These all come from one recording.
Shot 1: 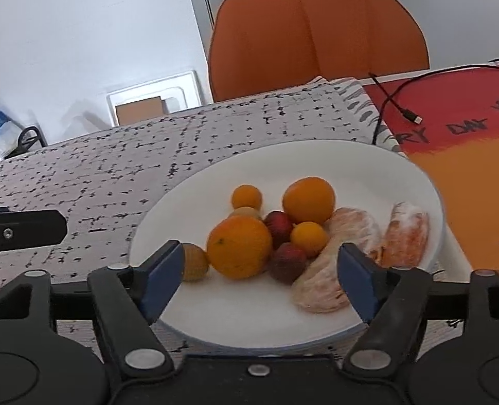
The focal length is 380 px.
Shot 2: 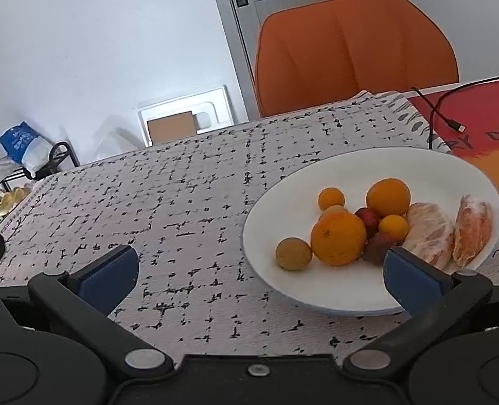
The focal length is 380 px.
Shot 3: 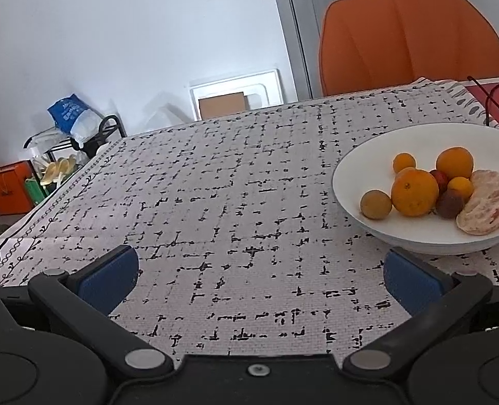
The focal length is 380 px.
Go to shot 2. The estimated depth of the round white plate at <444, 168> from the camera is 310 mm.
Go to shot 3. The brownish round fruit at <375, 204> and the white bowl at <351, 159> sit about 74 mm from each other.
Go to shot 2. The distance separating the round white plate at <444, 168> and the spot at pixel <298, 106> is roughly 523 mm.
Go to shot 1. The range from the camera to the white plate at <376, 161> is 278 mm.
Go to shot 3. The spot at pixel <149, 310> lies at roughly 310 mm from the camera.
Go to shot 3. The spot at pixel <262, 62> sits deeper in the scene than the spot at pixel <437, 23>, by 1016 mm.
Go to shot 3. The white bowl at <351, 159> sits 374 mm from the camera.
